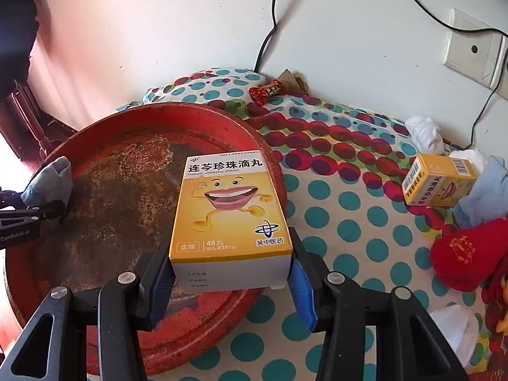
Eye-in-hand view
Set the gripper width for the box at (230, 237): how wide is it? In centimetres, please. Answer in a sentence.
The real-world width of the box at (230, 237) is close to 5.0 cm.
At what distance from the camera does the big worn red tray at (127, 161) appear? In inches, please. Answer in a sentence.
The distance between the lens and the big worn red tray at (127, 161) is 11.7 in.
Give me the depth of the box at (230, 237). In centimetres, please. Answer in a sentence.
In this image, the depth of the box at (230, 237) is roughly 9.7 cm.
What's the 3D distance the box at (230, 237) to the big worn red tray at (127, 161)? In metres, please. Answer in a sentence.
The real-world distance between the box at (230, 237) and the big worn red tray at (127, 161) is approximately 0.245 m.
